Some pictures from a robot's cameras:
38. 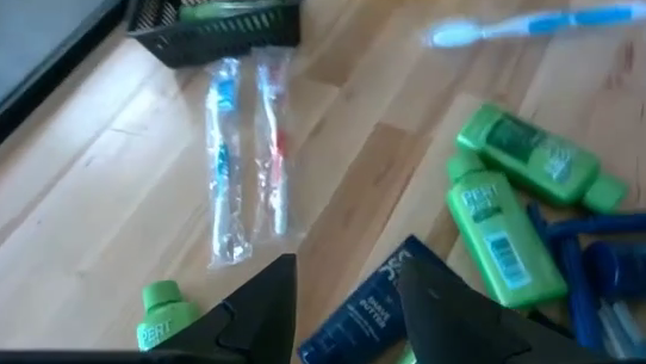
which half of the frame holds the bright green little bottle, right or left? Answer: Right
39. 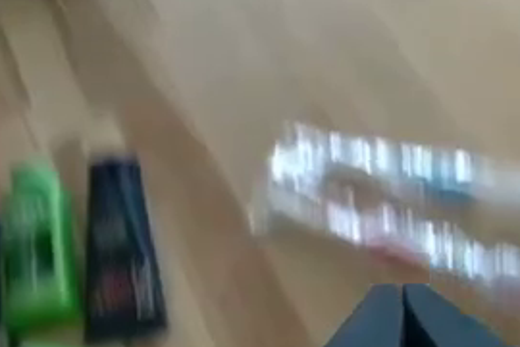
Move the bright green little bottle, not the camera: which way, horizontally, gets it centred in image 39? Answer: Right
